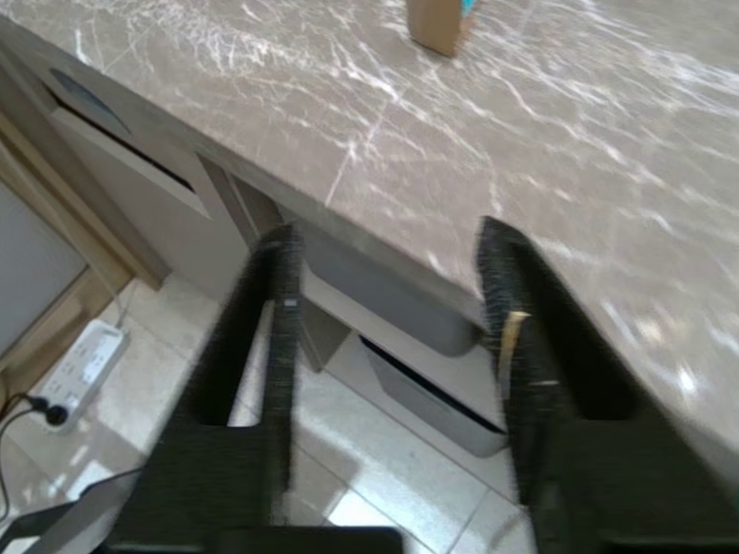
Pick the nearer of the spot at pixel x=129, y=201 and the spot at pixel x=53, y=471.
spot at pixel x=129, y=201
How much extra distance from the camera does the spot at pixel x=348, y=442 have compared with the spot at pixel x=634, y=251? Answer in metres. Just the number.
0.847
How far is the spot at pixel x=465, y=79 from where the picture was taken? Answer in metres. Just the number.
0.378
